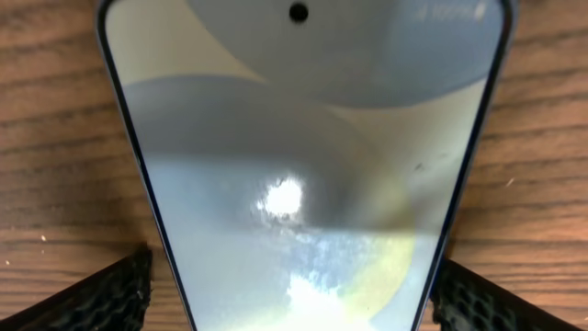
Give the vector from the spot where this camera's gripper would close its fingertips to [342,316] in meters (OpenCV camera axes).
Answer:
(0.017, 0.017, 0.004)

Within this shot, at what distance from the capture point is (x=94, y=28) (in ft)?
0.20

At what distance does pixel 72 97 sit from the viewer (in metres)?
0.07

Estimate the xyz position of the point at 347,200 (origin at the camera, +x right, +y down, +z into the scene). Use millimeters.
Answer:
(14, 9, 77)

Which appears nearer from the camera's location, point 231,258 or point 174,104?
point 174,104

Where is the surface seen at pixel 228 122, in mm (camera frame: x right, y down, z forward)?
(-15, -10, 68)

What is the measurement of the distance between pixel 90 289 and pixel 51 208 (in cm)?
3.1

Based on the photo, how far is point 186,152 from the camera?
0.07m

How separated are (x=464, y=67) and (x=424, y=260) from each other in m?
0.06

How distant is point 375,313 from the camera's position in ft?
0.32

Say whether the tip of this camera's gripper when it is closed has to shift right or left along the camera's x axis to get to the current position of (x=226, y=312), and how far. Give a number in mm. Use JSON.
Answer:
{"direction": "left", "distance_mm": 22}

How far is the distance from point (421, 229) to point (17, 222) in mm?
117

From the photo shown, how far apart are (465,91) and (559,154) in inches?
1.33

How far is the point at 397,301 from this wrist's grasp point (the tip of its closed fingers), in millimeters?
35

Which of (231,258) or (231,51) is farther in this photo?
(231,258)

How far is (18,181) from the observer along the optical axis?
0.08m

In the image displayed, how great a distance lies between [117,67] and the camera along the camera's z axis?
0.06 meters

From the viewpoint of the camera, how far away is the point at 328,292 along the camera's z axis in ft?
0.31

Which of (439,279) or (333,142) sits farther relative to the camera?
(439,279)

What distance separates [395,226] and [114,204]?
0.08 m

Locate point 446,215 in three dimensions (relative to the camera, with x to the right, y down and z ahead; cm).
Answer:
(4.1, 1.3, 8.1)

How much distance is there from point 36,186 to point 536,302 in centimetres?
16.2

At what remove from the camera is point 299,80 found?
2.47 inches

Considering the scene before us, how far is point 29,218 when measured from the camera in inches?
3.44

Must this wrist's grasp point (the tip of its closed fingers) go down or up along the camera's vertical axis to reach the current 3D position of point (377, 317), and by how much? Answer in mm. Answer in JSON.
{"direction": "down", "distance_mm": 17}
